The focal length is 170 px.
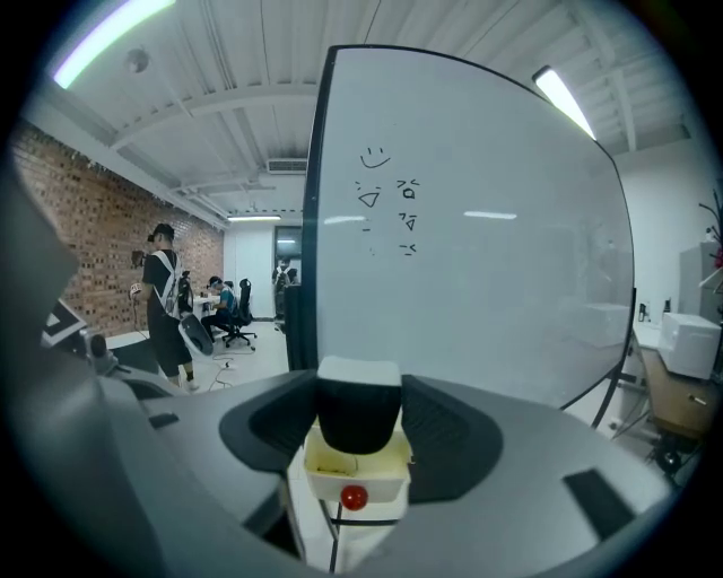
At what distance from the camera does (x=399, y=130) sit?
199mm

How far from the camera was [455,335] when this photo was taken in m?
0.21

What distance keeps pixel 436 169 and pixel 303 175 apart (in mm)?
2496

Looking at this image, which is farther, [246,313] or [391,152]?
[246,313]

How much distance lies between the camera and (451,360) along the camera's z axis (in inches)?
8.40

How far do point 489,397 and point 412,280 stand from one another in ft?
0.55

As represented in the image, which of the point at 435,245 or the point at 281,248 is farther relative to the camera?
the point at 281,248

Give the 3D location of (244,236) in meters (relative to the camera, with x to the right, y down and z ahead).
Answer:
(-2.473, -1.062, 3.144)

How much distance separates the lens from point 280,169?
6.214ft

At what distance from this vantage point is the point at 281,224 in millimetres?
3227

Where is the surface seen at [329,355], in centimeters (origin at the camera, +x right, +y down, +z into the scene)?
(-4.2, 9.2, 21.6)

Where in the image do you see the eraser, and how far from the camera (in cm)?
(358, 426), 8.7 cm

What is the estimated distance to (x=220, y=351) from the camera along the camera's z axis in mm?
2157

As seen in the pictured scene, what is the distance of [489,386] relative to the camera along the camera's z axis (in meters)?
0.21

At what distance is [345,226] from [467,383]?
11.35 inches

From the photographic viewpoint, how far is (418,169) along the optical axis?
0.663 feet

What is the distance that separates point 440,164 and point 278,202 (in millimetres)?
3576

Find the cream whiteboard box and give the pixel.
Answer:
(354, 480)
